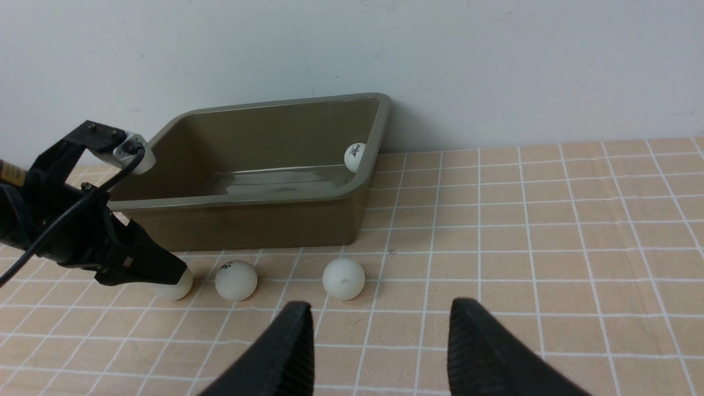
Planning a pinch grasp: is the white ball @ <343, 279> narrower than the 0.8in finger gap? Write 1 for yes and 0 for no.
0
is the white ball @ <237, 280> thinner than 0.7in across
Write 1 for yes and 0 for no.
0
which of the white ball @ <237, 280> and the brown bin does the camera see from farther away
the brown bin
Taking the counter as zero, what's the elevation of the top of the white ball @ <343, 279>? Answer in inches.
1.5in
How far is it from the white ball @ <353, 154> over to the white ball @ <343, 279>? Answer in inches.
8.6in
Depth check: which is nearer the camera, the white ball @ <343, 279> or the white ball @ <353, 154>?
the white ball @ <343, 279>
